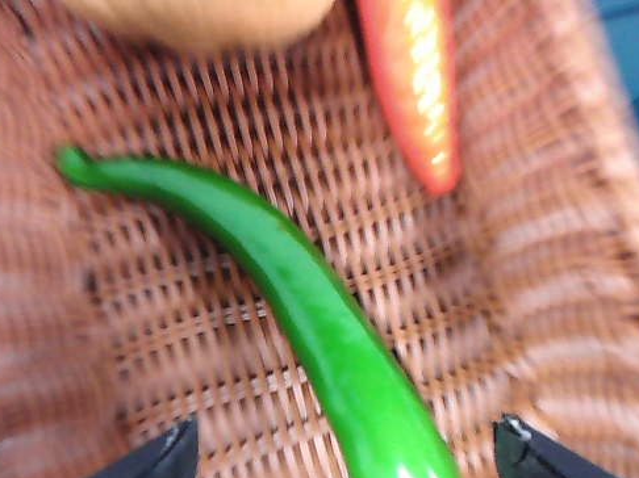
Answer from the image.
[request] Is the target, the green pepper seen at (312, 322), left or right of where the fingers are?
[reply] left
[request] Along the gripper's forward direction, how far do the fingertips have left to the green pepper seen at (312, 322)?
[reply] roughly 53 mm
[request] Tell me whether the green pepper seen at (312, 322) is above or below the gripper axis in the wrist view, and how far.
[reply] up 7 mm
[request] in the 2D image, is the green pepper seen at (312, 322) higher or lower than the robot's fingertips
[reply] higher
